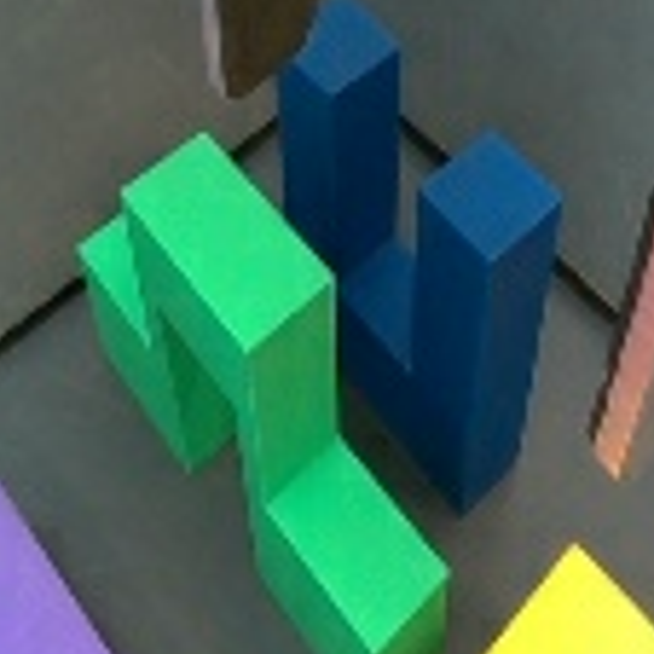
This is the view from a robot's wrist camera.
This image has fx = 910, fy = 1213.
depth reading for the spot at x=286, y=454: 27 cm
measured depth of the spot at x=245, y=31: 18 cm
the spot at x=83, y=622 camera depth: 27 cm
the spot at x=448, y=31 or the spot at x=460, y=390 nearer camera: the spot at x=460, y=390
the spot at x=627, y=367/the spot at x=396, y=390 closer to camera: the spot at x=627, y=367
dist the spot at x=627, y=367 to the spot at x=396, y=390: 19 cm
